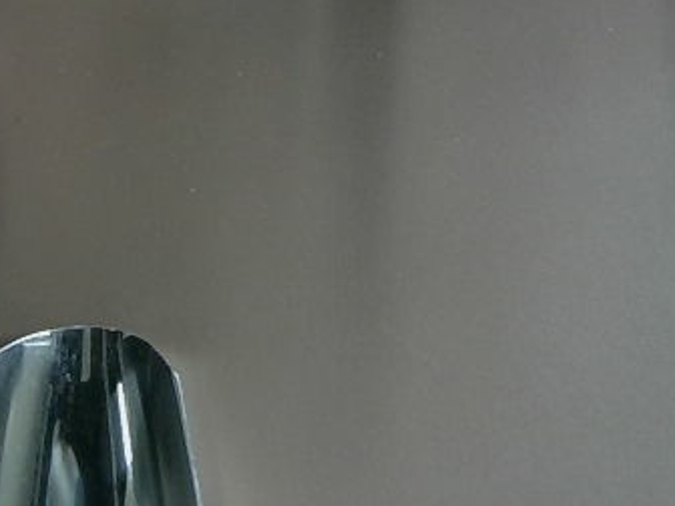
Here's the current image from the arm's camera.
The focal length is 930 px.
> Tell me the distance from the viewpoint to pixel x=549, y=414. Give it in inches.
Around 13.2 inches.
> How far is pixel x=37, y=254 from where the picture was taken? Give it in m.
Around 0.324 metres.
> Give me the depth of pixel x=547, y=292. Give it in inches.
Around 13.2 inches.
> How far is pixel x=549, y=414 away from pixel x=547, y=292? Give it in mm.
Around 43 millimetres.
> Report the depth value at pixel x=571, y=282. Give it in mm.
Around 336 millimetres.
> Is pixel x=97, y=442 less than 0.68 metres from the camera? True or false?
True.
